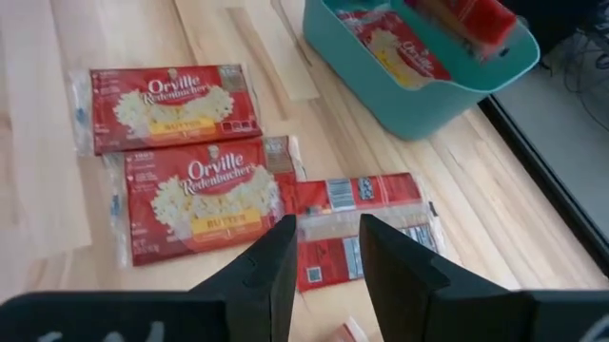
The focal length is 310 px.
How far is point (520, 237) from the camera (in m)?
0.382
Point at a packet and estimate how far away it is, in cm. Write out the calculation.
Location: (157, 107)
Edge pixels: (74, 114), (252, 94)
Apparent size = √((252 − 74)² + (114 − 94)²) = 179 px
True size ≈ 18.1 cm
Distance from the camera = focal length × true size ÷ apparent size = 310 × 18.1 ÷ 179 = 31.3 cm
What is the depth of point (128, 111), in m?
0.308
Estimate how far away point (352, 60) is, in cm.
37.1
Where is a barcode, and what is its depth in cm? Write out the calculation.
Location: (339, 185)
Edge pixels: (338, 180), (343, 209)
Apparent size = √((343 − 338)² + (209 − 180)²) = 29 px
True size ≈ 3.1 cm
Distance from the camera = focal length × true size ÷ apparent size = 310 × 3.1 ÷ 29 = 33.1 cm
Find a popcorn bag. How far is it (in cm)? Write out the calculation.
Location: (202, 196)
Edge pixels: (111, 211), (293, 191)
Apparent size = √((293 − 111)² + (211 − 191)²) = 183 px
True size ≈ 16.4 cm
Distance from the camera = focal length × true size ÷ apparent size = 310 × 16.4 ÷ 183 = 27.8 cm
